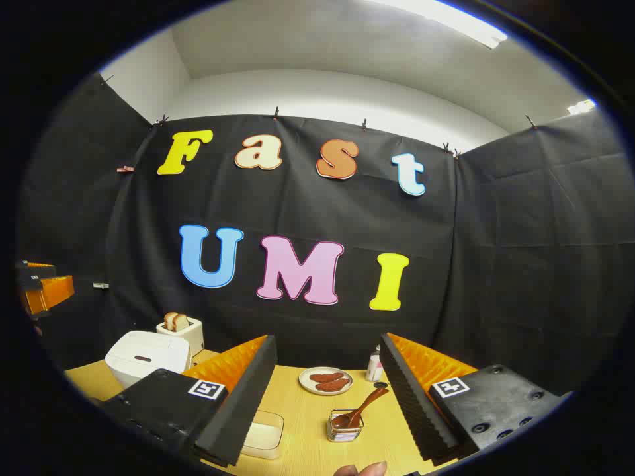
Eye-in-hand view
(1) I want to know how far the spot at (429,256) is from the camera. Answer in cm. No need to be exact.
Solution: roughly 95 cm
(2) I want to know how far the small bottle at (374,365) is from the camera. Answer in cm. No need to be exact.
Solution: roughly 61 cm
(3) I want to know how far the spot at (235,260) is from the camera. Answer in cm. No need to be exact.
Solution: roughly 89 cm
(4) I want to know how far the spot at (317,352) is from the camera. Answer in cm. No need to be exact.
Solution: roughly 84 cm
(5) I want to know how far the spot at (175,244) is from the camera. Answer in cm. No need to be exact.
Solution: roughly 84 cm
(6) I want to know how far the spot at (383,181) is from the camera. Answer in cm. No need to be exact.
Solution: roughly 101 cm
